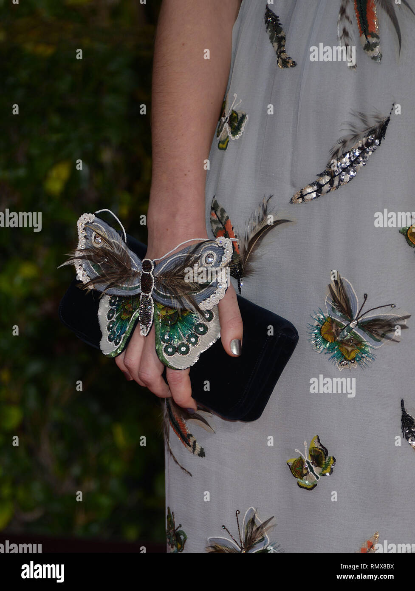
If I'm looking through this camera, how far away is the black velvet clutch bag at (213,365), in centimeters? 69.6 centimeters
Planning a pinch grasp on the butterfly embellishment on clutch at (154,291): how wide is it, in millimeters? 149 millimeters
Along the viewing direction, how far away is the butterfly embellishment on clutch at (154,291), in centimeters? 70.6 centimeters
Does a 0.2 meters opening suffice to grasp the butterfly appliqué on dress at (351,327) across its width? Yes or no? yes
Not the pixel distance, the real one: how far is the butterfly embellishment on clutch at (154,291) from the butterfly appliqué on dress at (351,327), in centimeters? 18.4 centimeters
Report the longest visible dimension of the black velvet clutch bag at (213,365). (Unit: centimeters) 20.7 centimeters
